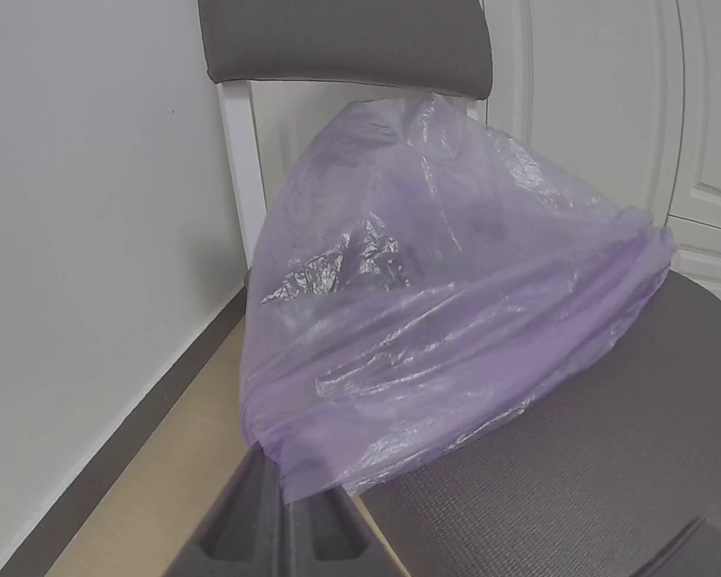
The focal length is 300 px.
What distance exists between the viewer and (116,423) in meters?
0.428

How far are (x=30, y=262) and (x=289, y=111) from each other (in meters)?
0.492

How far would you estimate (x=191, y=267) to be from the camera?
0.644 meters

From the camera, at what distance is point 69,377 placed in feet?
1.090

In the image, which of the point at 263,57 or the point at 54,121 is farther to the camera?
the point at 54,121

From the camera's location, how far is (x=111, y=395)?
0.420 meters

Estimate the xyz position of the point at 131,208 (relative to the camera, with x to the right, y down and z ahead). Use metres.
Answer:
(-0.413, -0.153, 0.444)

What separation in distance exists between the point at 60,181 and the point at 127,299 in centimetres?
24.8

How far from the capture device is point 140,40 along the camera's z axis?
375 mm

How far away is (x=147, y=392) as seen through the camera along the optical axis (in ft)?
1.687

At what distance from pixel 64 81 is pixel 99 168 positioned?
0.511ft

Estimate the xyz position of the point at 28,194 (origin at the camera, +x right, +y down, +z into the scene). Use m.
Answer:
(-0.438, -0.134, 0.243)

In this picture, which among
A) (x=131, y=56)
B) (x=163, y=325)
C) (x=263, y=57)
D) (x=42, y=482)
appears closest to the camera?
(x=263, y=57)

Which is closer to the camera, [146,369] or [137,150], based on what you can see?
[137,150]

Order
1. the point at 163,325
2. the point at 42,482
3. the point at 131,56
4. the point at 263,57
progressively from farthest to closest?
the point at 163,325
the point at 131,56
the point at 42,482
the point at 263,57

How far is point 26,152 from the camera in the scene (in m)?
0.227

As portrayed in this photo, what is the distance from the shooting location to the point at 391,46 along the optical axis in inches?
11.02

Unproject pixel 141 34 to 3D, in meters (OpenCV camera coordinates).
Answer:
(-0.386, -0.503, 0.375)

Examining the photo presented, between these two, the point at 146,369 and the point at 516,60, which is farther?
the point at 146,369

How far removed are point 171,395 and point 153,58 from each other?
2.433 feet

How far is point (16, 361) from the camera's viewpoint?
0.791 ft

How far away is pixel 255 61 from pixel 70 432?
600mm

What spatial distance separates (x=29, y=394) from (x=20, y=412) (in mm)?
32
